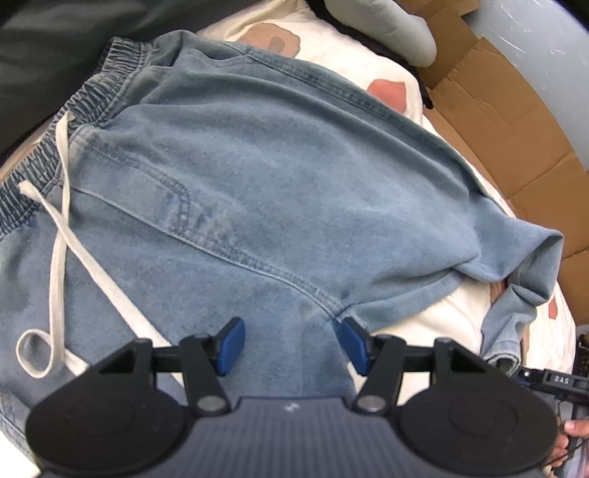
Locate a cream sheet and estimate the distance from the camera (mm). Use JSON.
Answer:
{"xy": [423, 324], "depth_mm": 224}

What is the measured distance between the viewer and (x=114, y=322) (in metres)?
0.151

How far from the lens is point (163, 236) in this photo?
0.172 metres

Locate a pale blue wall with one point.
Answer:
(544, 48)

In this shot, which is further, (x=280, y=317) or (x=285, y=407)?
(x=280, y=317)

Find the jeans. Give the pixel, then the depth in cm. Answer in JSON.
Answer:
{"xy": [257, 165], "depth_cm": 20.6}

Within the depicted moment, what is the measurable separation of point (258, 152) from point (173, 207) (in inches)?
3.34

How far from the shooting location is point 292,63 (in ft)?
0.766

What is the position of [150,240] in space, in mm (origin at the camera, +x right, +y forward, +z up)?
(-96, 169, 15)

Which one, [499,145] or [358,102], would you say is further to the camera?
[499,145]

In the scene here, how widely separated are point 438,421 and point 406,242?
0.670 ft

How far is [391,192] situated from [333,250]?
0.100 m

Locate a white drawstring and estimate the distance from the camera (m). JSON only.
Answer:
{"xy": [62, 228], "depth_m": 0.138}

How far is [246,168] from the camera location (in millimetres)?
201

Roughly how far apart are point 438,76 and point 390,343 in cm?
58.4

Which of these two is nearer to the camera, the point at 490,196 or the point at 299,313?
the point at 299,313

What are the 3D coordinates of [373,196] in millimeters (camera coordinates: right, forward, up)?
(79, 242, 62)

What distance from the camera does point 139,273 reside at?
162 mm

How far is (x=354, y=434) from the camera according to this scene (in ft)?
0.162

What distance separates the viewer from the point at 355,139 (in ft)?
0.804

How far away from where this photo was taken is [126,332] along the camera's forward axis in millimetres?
152

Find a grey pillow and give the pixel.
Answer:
(398, 26)
